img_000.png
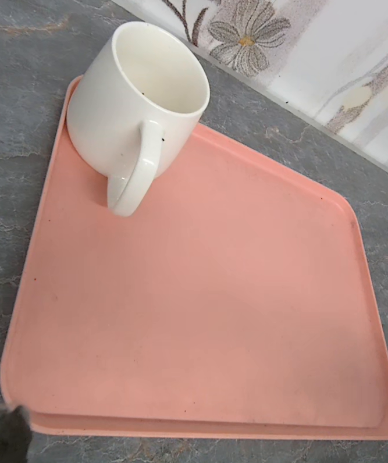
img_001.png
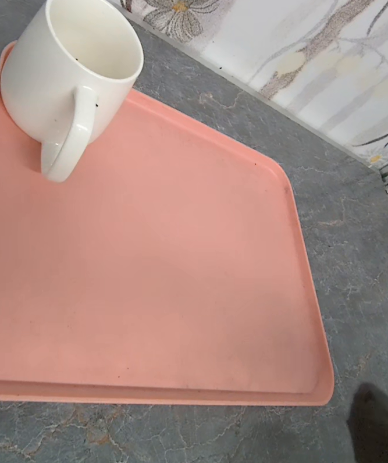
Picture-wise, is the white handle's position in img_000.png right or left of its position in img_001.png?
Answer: right
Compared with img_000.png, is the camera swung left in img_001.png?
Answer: no
